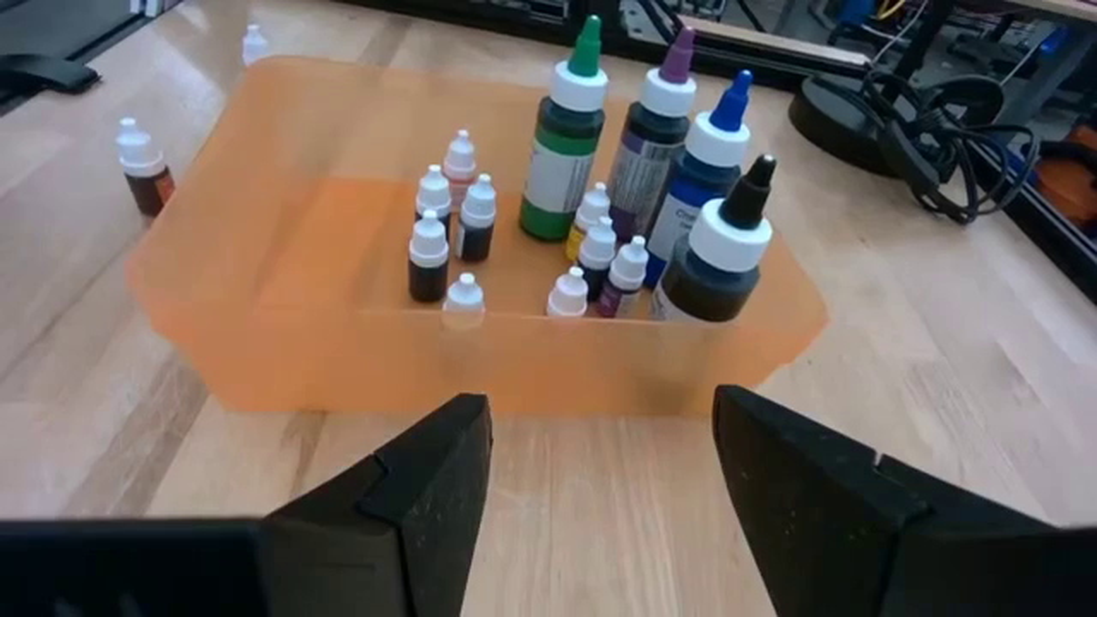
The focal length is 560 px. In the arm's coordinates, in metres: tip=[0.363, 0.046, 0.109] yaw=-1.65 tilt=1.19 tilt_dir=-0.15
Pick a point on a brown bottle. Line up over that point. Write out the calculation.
Brown bottle: at (143, 170)
Going straight down, the gripper lands at: (528, 611)
Offset right in the picture ≈ -0.198 m
Offset up in the picture ≈ 0.174 m
Picture right, in the arm's axes = (cos(yaw), sin(yaw)) = (cos(-1.65), sin(-1.65)) = (-0.079, -0.997)
Picture up, in the arm's axes = (-sin(yaw), cos(yaw)) = (0.997, -0.079)
Move = offset right × picture right + offset up × picture up = -0.198 × (-0.079, -0.997) + 0.174 × (0.997, -0.079) = (0.189, 0.184) m
Target = tip + move = (0.363, 0.046) + (0.189, 0.184) = (0.552, 0.230) m
Length of the move = √(0.189² + 0.184²) = 0.264 m
Lined up before moving (within 0.02 m)? 0.264 ≥ 0.02, so no
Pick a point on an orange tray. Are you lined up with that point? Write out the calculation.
Orange tray: at (225, 326)
Going straight down, the gripper lands at: (528, 611)
Offset right in the picture ≈ -0.107 m
Offset up in the picture ≈ 0.059 m
Picture right, in the arm's axes = (cos(yaw), sin(yaw)) = (cos(-1.65), sin(-1.65)) = (-0.079, -0.997)
Picture up, in the arm's axes = (-sin(yaw), cos(yaw)) = (0.997, -0.079)
Move = offset right × picture right + offset up × picture up = -0.107 × (-0.079, -0.997) + 0.059 × (0.997, -0.079) = (0.067, 0.102) m
Target = tip + move = (0.363, 0.046) + (0.067, 0.102) = (0.430, 0.148) m
Length of the move = √(0.067² + 0.102²) = 0.122 m
Lined up (within 0.02 m)? 0.122 ≥ 0.02, so no
